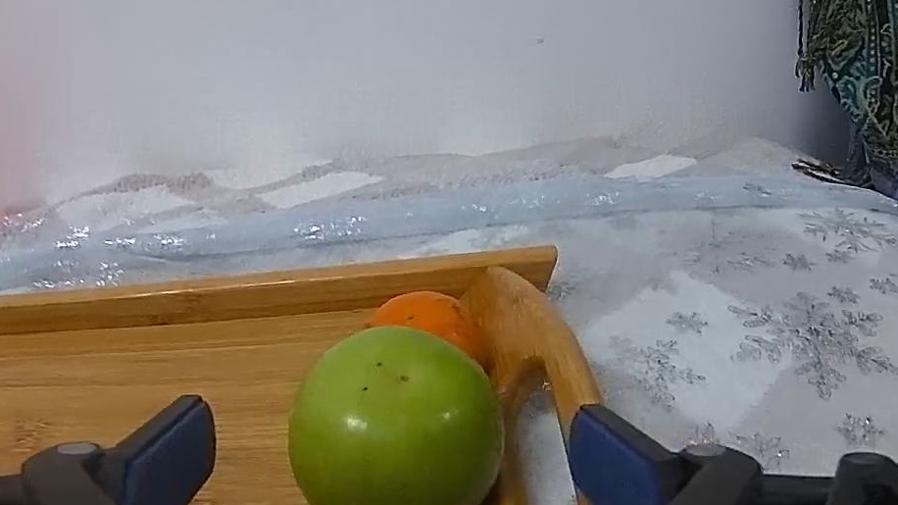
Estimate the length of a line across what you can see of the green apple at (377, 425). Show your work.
Physical size: about 5.6 cm
Opposite edges: (306, 377), (484, 497)
Apparent size = sqrt((484 - 306)^2 + (497 - 377)^2) = 215 px
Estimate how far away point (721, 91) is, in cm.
59.1
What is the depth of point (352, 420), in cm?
17.5
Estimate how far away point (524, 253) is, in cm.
30.1
